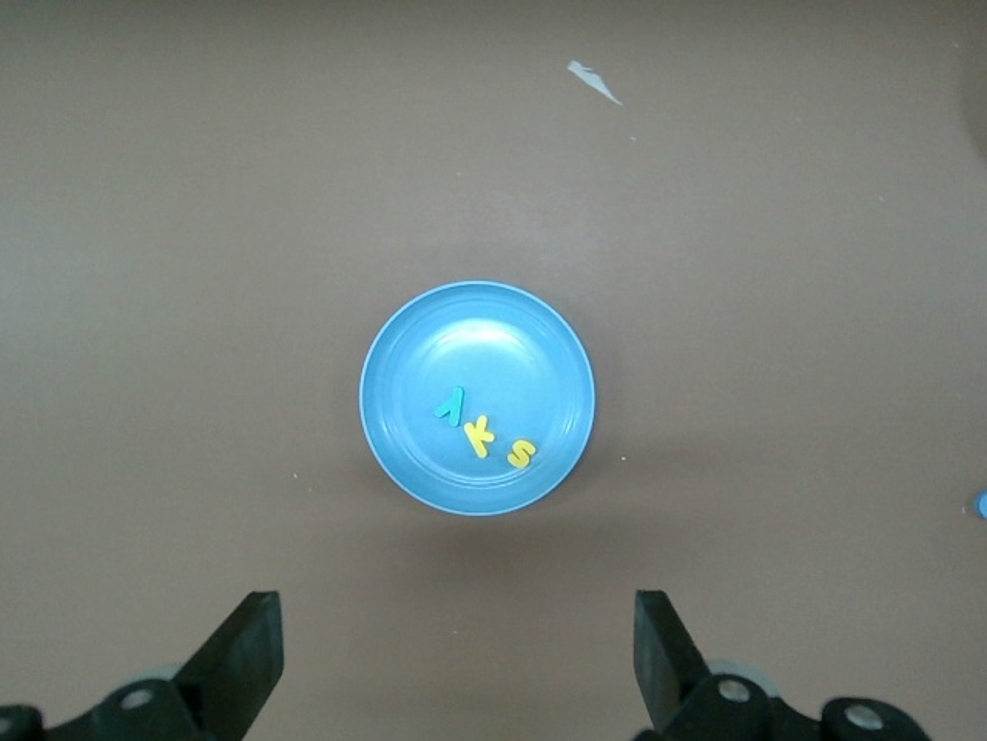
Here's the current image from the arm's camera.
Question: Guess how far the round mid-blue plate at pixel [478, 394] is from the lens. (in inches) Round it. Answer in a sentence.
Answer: The round mid-blue plate at pixel [478, 394] has a depth from the camera of 20in.

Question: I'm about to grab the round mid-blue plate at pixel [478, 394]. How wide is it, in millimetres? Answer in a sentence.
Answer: Measured across, the round mid-blue plate at pixel [478, 394] comes to 197mm.

